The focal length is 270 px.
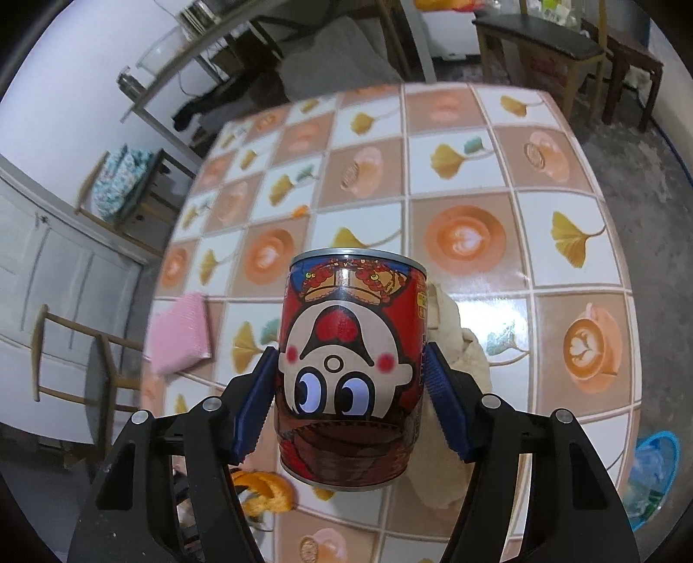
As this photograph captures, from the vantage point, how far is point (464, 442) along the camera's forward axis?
64 mm

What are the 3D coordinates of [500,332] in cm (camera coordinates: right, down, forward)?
(9.6, 3.2, 15.3)

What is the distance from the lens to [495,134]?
0.206 metres

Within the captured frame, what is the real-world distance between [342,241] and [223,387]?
178 mm

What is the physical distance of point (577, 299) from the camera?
5.33 inches

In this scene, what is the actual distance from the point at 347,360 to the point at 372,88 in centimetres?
37.1

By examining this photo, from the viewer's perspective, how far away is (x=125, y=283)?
1.261m

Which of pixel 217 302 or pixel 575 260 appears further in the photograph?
pixel 217 302

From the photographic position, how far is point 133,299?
1.313 metres

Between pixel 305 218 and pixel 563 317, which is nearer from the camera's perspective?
pixel 563 317

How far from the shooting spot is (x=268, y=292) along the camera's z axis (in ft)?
0.779

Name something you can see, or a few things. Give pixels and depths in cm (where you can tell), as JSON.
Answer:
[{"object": "white panelled door", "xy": [52, 277]}, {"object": "red cartoon-face tin can", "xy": [351, 368], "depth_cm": 8.8}, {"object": "clear liner", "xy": [654, 477]}]

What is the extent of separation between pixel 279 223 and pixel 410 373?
21.8 centimetres

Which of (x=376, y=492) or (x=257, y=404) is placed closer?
(x=257, y=404)

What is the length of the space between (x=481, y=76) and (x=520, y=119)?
109.2 centimetres

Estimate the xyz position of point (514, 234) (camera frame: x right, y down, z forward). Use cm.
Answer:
(12.1, -3.7, 17.0)

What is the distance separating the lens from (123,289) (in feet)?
4.097

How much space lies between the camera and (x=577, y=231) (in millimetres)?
149
